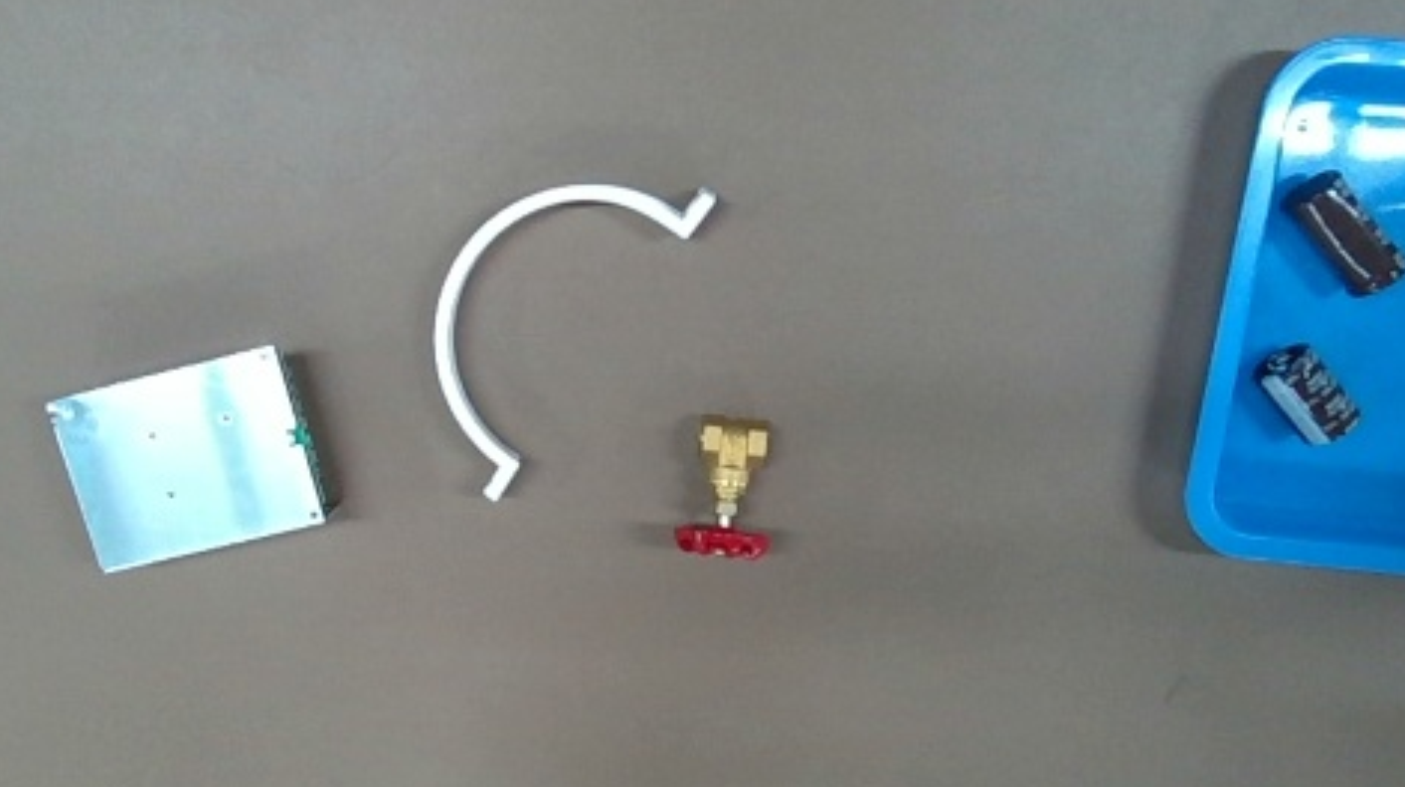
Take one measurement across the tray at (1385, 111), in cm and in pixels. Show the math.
Real span ≈ 26.7 cm
Edges: (1337, 40), (1337, 564)
Apparent span = 564 − 40 = 524 px
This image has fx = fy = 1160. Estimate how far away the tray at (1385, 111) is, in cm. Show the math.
Depth = focal length × real span / apparent span = 1160 × 26.7 / 524 = 59.1 cm
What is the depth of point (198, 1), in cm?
60.6
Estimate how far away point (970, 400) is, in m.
0.63
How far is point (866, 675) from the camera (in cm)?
66.1
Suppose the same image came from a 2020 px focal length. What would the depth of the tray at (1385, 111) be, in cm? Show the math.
Depth = focal length × real span / apparent span = 2020 × 26.7 / 524 = 102.9 cm
